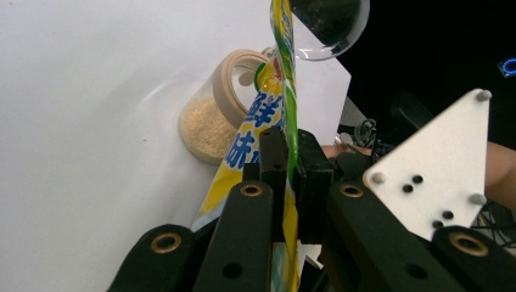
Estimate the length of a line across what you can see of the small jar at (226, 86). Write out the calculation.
Physical size ~ 11.1 cm
Opposite edges: (193, 153), (245, 50)
Size in pixels = sqrt((245 - 193)**2 + (153 - 50)**2) = 115 px
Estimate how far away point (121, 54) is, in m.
0.263
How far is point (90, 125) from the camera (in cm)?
22.4
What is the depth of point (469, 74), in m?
1.047
